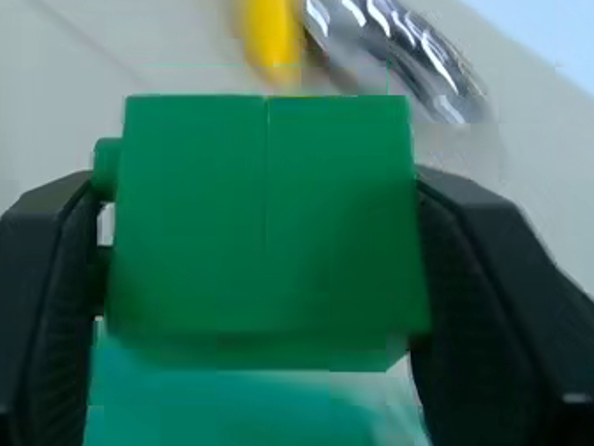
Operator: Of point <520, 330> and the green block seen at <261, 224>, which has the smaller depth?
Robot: Point <520, 330>
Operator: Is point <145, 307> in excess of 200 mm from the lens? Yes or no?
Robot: No
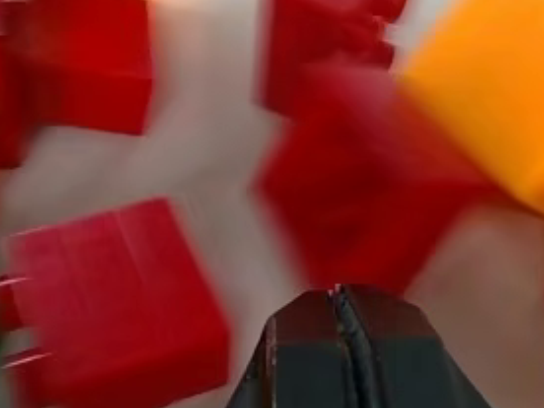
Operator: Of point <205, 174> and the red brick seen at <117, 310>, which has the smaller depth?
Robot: The red brick seen at <117, 310>
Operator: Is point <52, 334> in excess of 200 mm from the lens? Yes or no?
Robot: No
